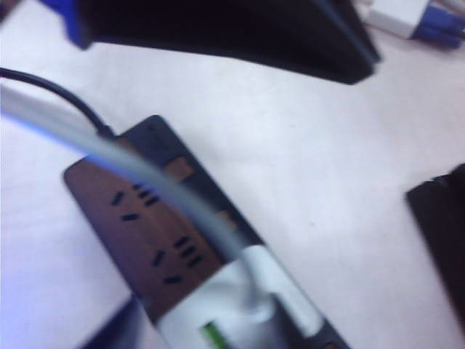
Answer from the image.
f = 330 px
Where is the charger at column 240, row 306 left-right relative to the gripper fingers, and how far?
1.0 cm to the right
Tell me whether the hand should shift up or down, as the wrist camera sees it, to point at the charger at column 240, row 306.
Down
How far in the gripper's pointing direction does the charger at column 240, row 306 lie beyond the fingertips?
4.0 cm
